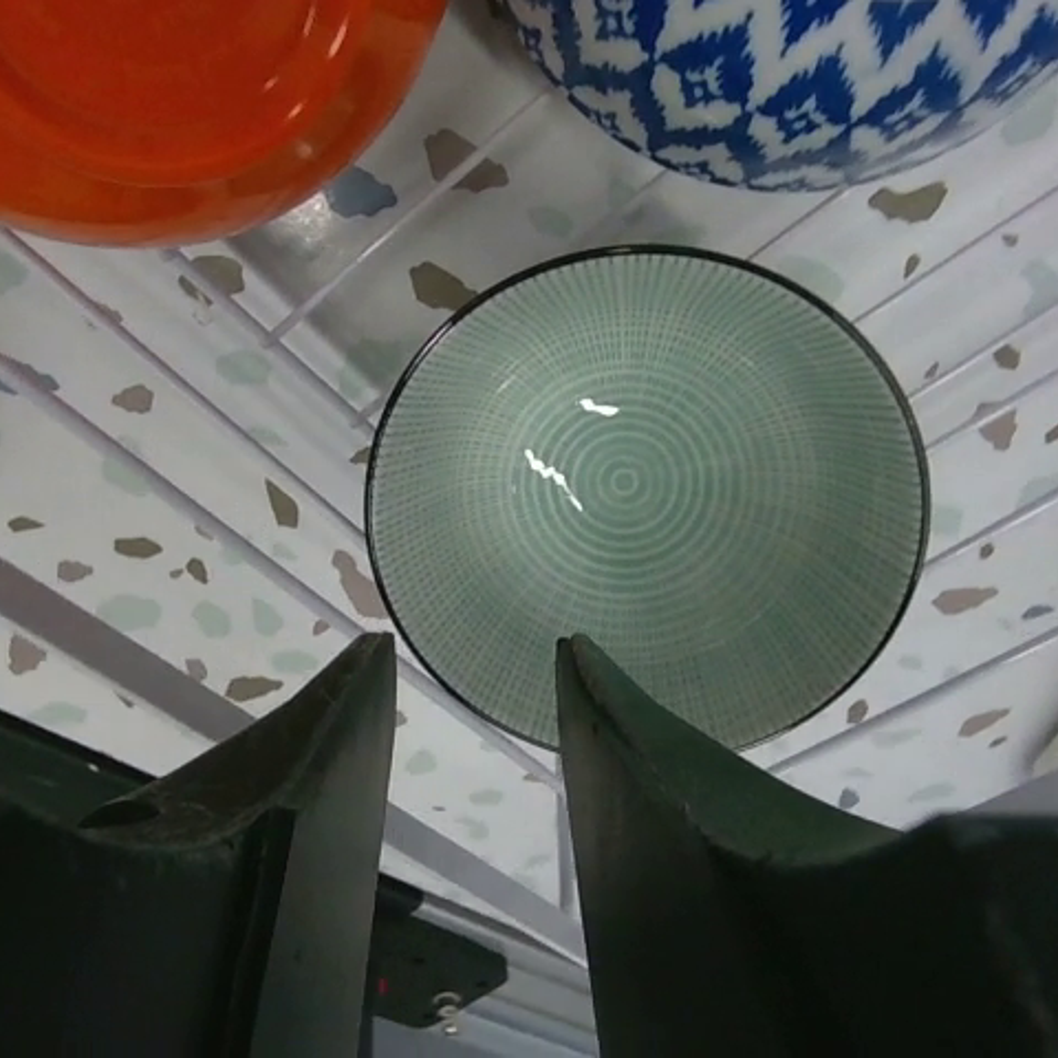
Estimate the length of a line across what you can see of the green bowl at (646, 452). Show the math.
True size ≈ 11.0 cm
Edges: (366, 497), (926, 497)
Size in the image = 926 - 366 = 560 px
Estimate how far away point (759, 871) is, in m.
0.04
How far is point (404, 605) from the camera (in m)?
0.19
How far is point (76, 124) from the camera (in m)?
0.10
